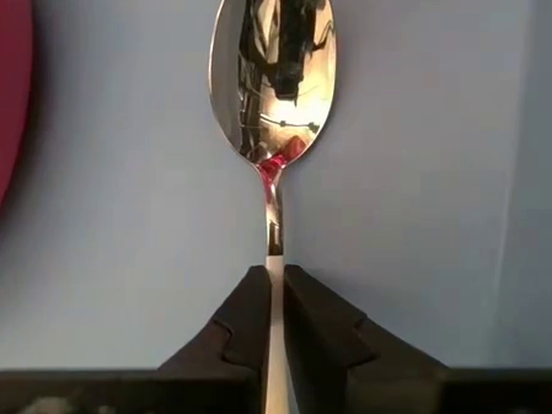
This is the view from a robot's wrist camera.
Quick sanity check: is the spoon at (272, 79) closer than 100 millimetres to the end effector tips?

yes

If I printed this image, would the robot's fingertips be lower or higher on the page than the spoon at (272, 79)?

lower

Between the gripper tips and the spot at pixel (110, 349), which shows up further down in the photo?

the spot at pixel (110, 349)

